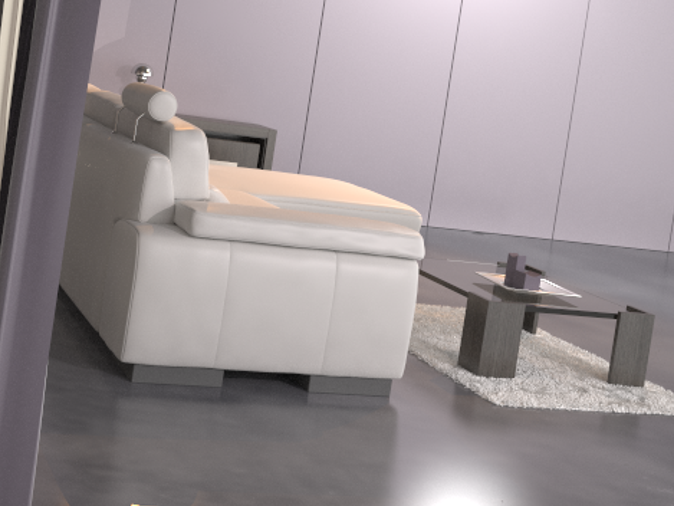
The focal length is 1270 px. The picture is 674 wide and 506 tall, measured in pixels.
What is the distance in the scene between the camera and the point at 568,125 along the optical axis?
9128mm

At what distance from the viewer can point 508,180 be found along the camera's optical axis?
902 cm

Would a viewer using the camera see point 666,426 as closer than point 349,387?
No

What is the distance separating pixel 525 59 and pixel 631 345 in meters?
4.43

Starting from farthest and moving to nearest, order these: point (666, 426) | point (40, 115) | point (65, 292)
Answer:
point (65, 292) > point (666, 426) > point (40, 115)

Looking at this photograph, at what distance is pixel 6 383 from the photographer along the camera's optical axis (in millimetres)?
2116

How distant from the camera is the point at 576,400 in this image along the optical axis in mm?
4467

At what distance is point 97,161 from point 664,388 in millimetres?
2289

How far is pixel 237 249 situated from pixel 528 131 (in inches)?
216

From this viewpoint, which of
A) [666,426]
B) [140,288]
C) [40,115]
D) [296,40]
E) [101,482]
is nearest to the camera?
[40,115]

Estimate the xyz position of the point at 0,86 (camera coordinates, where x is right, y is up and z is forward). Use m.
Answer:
(-0.42, 0.21, 1.56)

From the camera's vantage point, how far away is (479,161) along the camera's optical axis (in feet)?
29.2

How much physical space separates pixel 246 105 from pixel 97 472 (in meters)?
5.35

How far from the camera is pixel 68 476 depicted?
297 centimetres

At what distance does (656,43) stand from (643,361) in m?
4.97

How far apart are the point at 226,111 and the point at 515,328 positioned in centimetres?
396

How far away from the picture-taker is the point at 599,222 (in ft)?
30.8

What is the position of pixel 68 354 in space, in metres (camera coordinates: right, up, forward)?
(-0.84, -0.32, 4.02)

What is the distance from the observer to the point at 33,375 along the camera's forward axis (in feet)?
6.98

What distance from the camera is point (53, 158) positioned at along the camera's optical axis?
2056 millimetres

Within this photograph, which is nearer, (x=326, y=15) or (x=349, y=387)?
(x=349, y=387)

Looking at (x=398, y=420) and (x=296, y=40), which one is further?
(x=296, y=40)

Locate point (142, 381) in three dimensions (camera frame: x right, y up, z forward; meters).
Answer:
(-0.58, -0.38, 3.84)
